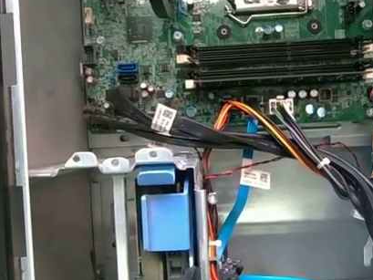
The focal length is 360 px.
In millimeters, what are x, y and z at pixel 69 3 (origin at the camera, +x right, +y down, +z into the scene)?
(-93, -109, 289)

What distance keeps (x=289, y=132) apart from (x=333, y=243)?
129mm

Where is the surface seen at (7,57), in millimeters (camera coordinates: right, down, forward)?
(-78, -36, 157)

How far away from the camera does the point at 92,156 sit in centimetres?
16.7

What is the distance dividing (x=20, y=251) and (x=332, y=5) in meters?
0.287

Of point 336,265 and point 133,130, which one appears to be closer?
point 133,130

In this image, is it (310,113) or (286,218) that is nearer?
(310,113)

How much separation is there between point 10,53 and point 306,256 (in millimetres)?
283

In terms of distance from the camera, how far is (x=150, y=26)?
12.02 inches

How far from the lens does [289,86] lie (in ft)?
0.972

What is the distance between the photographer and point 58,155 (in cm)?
24.9

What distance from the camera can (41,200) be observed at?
0.224 meters

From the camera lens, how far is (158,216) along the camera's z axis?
16.7 centimetres

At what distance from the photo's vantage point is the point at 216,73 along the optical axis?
29.4 centimetres

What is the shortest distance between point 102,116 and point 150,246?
0.132 meters

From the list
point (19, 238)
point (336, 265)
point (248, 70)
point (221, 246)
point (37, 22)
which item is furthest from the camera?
point (336, 265)

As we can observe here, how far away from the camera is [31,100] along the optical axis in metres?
0.217
